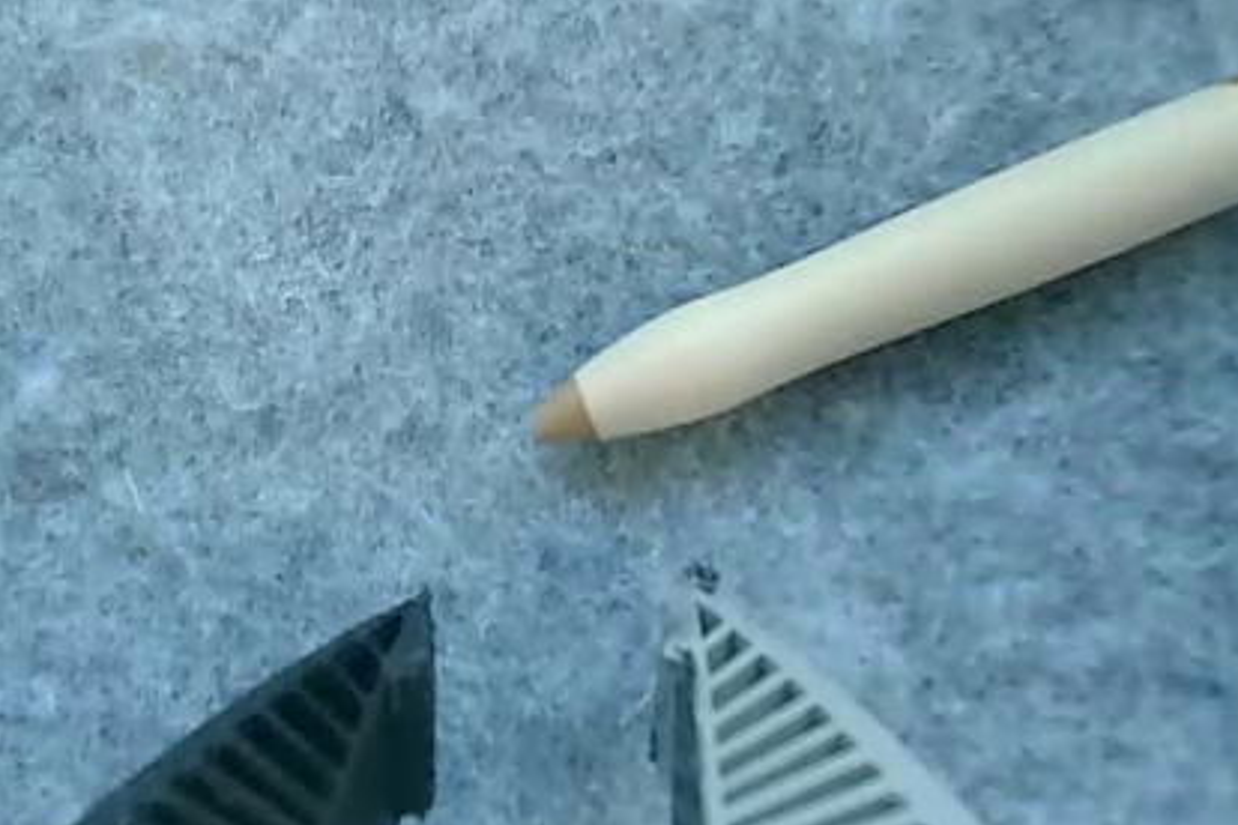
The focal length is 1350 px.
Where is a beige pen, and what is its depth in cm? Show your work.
Pixel: (982, 249)
Opposite edges: (971, 186), (1016, 293)
Apparent size = √((1016 - 971)² + (293 - 186)²) = 116 px
Physical size ≈ 1.3 cm
Depth = focal length · physical size / apparent size = 1350 · 1.3 / 116 = 15.1 cm
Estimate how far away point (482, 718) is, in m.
0.162
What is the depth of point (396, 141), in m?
0.171
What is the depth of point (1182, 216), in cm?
14.5
